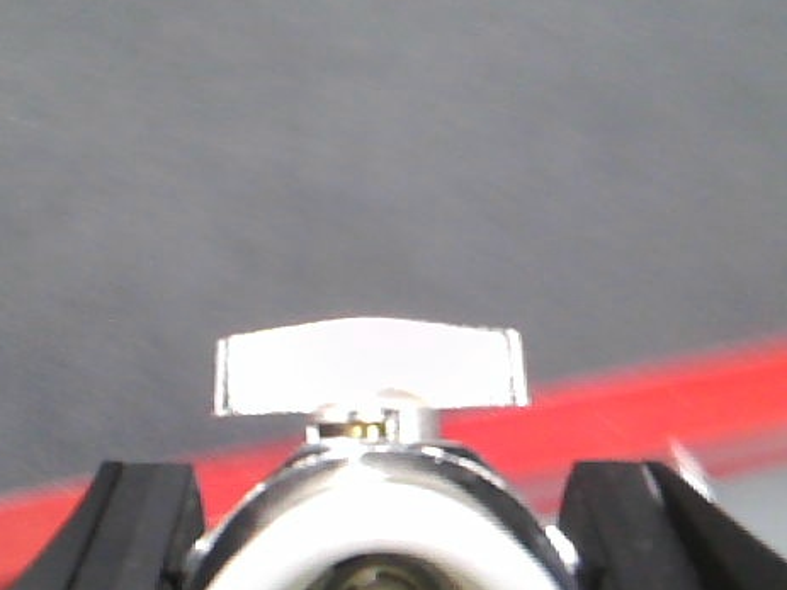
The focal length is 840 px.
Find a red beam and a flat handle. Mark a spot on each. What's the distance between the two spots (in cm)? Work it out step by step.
Red beam: pixel (721, 390), depth ≈ 34.9 cm
Flat handle: pixel (369, 364), depth ≈ 11.6 cm
Offset across the image ≈ 14.6 cm
Depth offset = 34.9 − 11.6 = 23.3 cm
Distance = √(offset across the image² + depth offset²) = √(14.6² + 23.3²) = 27.5 cm
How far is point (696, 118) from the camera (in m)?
0.471
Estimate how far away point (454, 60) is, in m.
0.489
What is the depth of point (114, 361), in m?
0.389
